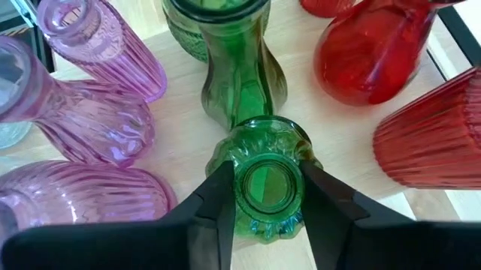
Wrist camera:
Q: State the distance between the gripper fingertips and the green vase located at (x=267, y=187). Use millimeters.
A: Looks like 15 mm.
